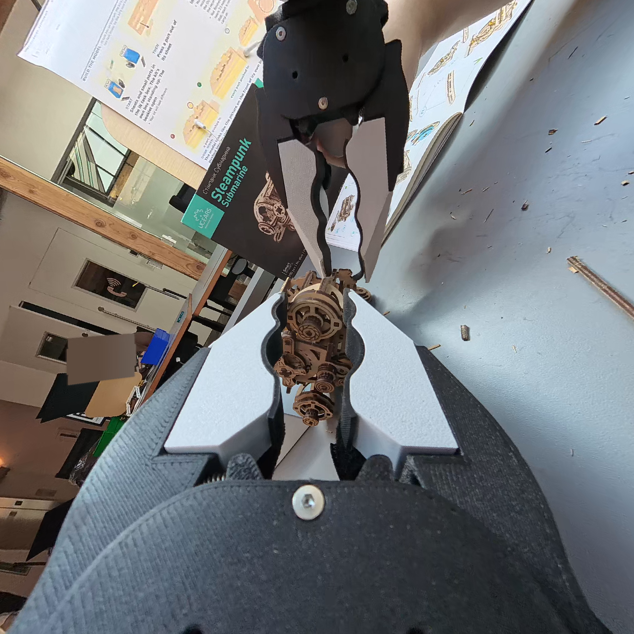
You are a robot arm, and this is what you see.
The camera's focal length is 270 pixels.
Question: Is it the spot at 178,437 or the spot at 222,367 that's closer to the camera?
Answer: spot at 178,437

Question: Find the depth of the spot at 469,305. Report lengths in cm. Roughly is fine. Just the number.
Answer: 17

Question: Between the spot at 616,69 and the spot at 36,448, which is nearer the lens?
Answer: spot at 616,69

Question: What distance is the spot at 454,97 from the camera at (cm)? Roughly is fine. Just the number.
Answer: 26

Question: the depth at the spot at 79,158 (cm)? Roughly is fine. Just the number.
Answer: 320

